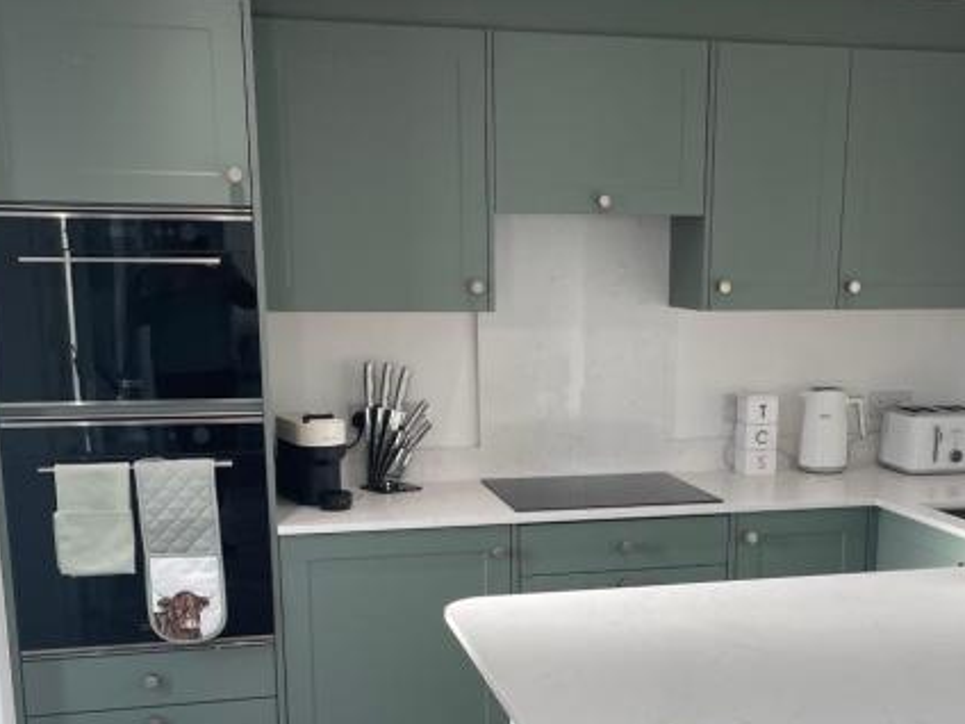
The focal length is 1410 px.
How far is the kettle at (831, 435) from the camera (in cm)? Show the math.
Edges: (830, 385), (830, 474)
Actual size ≈ 28.9 cm
Apparent size = 474 - 385 = 89 px
Depth = focal length * actual size / apparent size = 1410 * 28.9 / 89 = 457.9 cm
